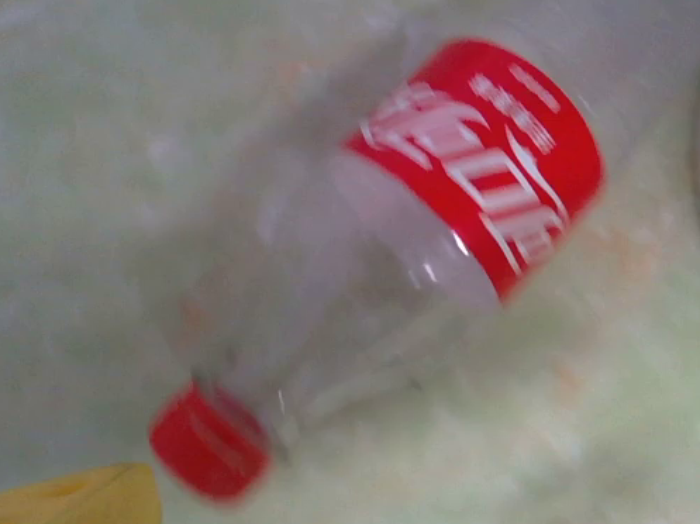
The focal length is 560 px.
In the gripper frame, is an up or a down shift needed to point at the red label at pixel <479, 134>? up
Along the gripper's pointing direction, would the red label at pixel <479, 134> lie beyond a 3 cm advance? yes
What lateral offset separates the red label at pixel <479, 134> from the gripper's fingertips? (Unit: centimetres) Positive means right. 1.0
